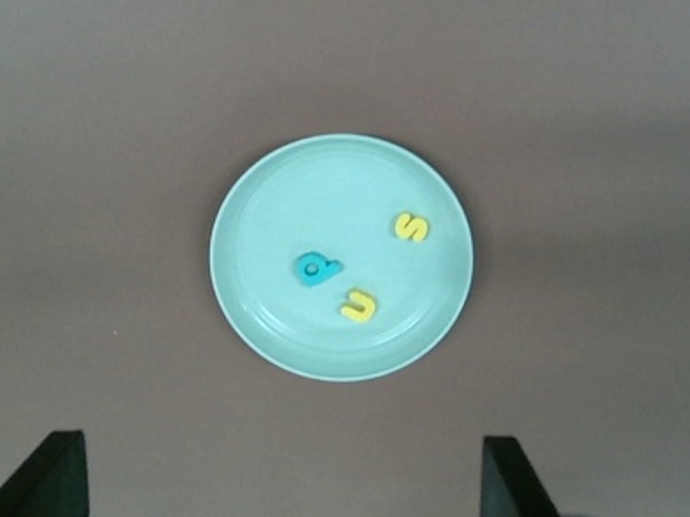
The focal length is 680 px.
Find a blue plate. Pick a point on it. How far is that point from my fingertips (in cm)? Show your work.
Where the fingertips would meet: at (290, 451), depth ≈ 16.4 cm
Blue plate: at (340, 298), depth ≈ 54.1 cm
Ahead = object depth - fingertip depth = 54.1 - 16.4 = 37.7 cm
Right of the fingertips ≈ 1.5 cm
Down from the fingertips ≈ 1.5 cm
Distance = sqrt(ahead^2 + right^2 + down^2) = sqrt(37.7^2 + 1.5^2 + 1.5^2) = 37.8 cm
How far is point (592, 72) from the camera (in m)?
0.489
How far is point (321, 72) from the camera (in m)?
0.495
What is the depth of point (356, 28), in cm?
48.6
